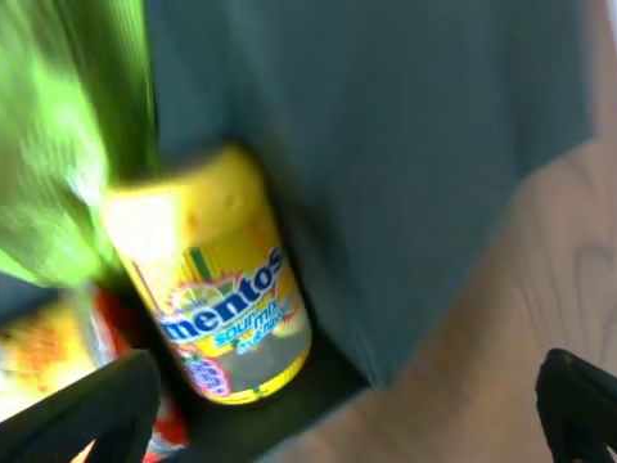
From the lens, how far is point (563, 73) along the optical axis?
10.15 inches

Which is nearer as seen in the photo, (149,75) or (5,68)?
(5,68)

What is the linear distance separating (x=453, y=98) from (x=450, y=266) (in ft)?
0.260

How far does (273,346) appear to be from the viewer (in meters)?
0.161

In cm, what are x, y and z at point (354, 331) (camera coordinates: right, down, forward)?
(1.7, 3.6, 14.9)

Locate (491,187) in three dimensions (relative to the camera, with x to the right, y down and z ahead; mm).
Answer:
(105, -25, 230)

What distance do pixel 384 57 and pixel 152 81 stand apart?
0.309ft

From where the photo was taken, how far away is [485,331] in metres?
0.295

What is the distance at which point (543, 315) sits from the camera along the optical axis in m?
0.317

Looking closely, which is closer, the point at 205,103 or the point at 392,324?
the point at 392,324

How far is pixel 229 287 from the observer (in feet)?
0.477

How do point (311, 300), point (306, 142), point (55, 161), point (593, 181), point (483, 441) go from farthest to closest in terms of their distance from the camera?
point (483, 441), point (593, 181), point (311, 300), point (55, 161), point (306, 142)

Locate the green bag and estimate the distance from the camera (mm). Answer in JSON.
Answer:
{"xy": [12, 129], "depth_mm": 130}

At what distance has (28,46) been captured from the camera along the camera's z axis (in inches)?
4.99

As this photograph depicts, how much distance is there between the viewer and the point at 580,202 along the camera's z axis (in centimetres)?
29.9

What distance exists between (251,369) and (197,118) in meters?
0.107

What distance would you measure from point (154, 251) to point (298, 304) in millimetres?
62

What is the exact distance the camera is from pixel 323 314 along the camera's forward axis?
0.529ft
